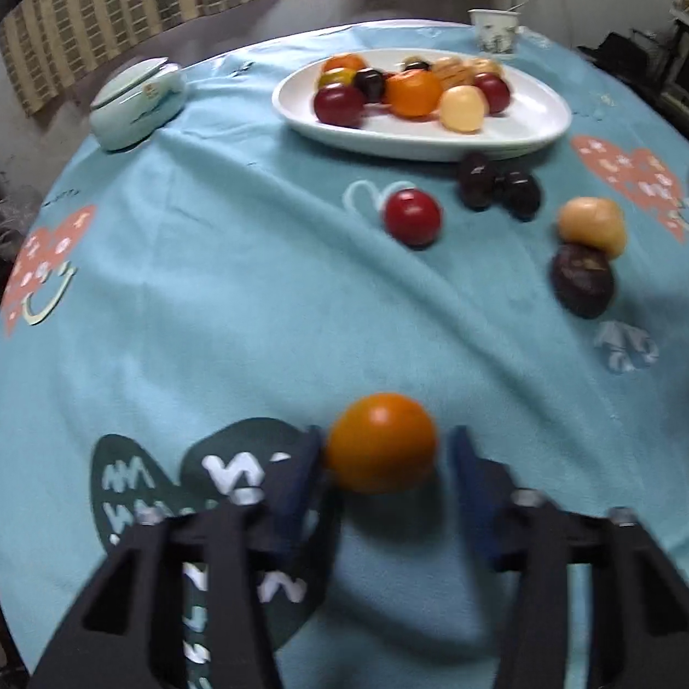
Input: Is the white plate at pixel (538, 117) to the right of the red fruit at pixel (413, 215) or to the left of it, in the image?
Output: right
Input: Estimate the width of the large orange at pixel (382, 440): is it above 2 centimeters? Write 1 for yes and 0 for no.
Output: 1
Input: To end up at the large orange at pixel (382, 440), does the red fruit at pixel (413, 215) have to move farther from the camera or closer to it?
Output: closer
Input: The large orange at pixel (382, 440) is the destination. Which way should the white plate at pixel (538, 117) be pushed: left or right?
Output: left
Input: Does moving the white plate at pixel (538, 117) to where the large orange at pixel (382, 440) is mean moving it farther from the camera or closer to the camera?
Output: closer
